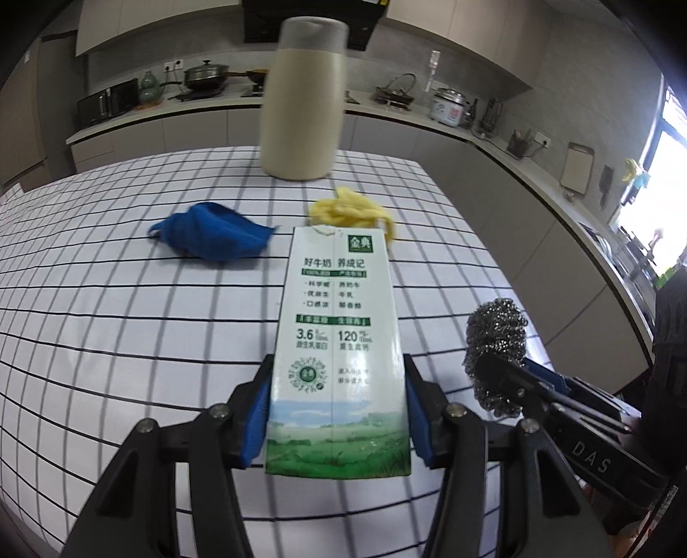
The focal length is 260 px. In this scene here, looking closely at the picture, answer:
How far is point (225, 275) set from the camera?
0.768 feet

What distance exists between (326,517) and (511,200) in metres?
1.668

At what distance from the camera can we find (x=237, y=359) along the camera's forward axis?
7.26 inches

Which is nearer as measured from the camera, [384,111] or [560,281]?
[560,281]

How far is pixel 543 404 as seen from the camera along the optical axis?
3.18 inches

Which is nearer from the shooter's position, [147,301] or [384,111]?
[147,301]

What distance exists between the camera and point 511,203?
1.233 metres

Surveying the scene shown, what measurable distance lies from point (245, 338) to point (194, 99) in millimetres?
1752

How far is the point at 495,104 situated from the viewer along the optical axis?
151.2cm

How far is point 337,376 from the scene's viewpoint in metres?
0.096

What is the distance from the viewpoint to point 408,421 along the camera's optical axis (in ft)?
0.287

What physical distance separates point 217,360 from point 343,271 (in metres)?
0.125

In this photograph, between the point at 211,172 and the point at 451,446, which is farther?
the point at 211,172

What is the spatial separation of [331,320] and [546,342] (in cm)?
146.8

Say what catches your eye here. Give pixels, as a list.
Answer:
- grid-cloth table (107, 322)

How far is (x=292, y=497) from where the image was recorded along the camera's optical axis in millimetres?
128

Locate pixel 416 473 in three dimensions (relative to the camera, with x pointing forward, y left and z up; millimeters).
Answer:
(148, -57, -128)

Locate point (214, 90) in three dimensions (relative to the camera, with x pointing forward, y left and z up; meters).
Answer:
(1.178, 0.784, 1.306)
